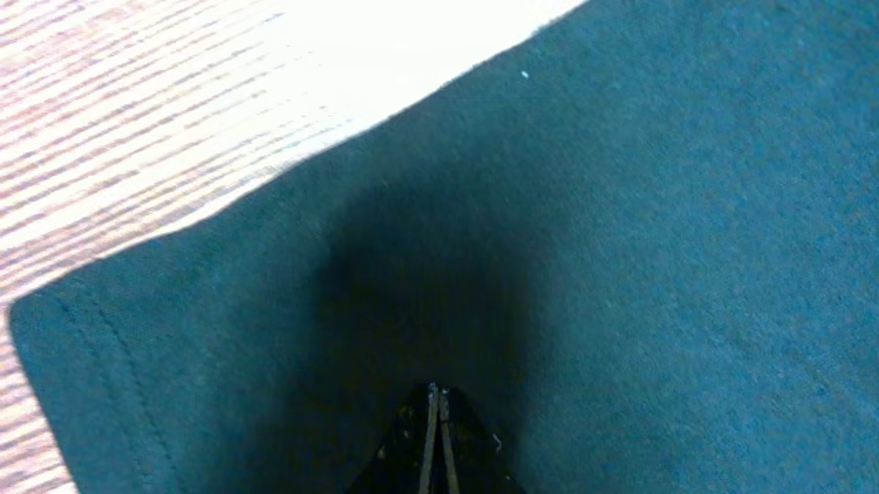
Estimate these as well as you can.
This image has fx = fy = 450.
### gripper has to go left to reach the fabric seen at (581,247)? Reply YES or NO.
NO

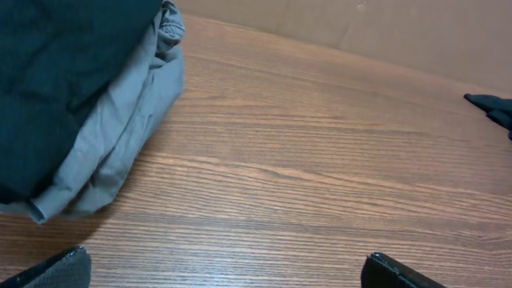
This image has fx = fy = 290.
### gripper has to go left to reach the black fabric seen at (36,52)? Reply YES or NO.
YES

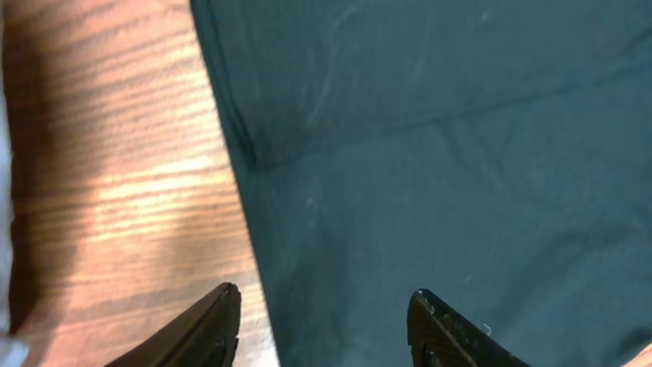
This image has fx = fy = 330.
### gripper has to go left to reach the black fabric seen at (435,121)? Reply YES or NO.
NO

